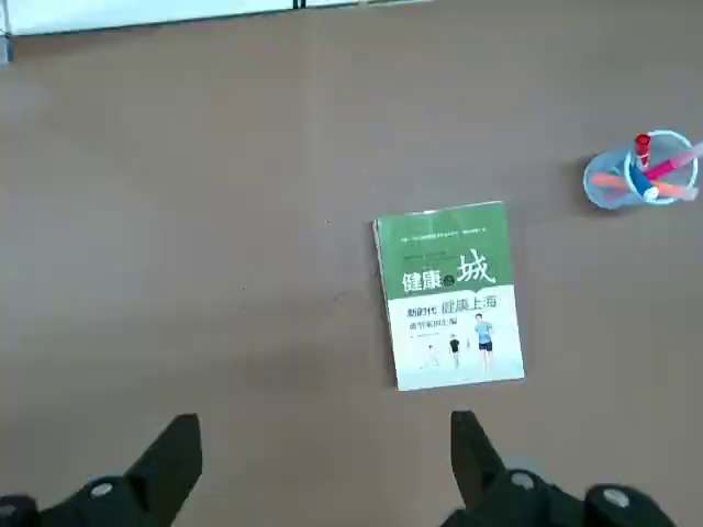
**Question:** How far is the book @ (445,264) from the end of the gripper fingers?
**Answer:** Around 44.2cm.

